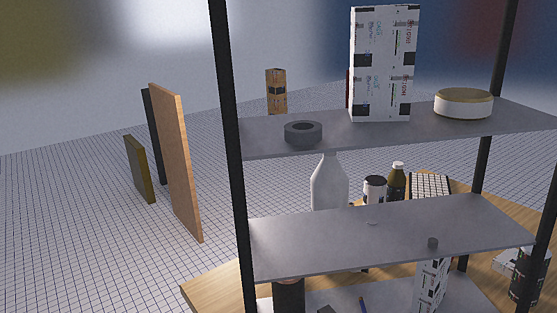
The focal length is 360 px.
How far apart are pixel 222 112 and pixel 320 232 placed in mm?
331

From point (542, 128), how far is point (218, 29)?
0.475 metres

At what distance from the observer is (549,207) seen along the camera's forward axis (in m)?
0.571

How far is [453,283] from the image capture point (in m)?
0.809

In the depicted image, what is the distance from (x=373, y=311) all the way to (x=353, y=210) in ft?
0.729

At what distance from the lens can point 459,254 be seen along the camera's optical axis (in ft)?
1.939

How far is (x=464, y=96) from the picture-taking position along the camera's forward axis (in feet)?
1.811

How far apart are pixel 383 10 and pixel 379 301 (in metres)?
0.590

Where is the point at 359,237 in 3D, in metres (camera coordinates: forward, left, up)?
(0.641, -0.146, -0.145)

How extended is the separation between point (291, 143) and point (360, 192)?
98.90 inches

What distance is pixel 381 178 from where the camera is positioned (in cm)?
103.9

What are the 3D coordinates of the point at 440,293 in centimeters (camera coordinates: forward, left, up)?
(74.1, -33.6, -28.4)

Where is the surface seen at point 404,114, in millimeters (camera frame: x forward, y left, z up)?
(562, -199, 66)

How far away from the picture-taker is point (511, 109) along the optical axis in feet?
1.951

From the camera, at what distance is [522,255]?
714 mm

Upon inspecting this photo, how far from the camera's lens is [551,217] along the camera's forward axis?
0.575 metres

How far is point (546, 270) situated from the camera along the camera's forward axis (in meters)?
0.703
